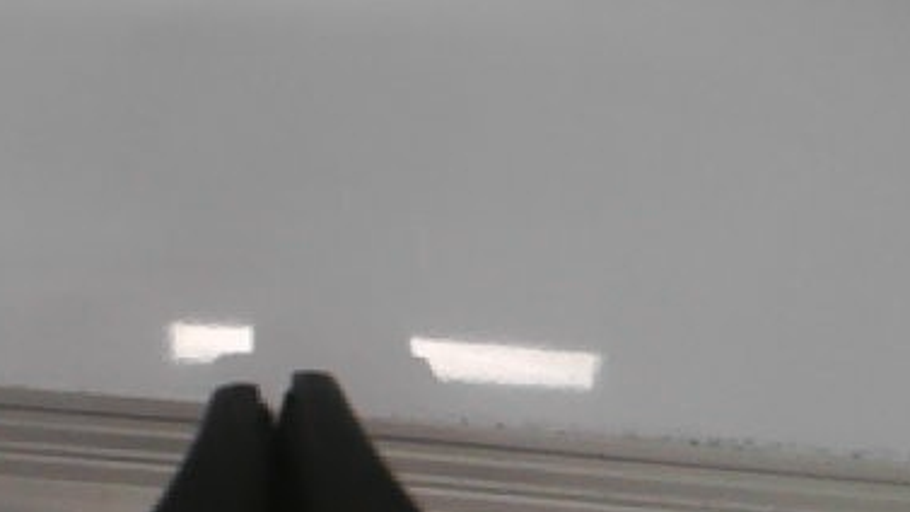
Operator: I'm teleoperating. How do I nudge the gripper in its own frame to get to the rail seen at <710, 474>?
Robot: right 84 mm, down 70 mm, forward 94 mm
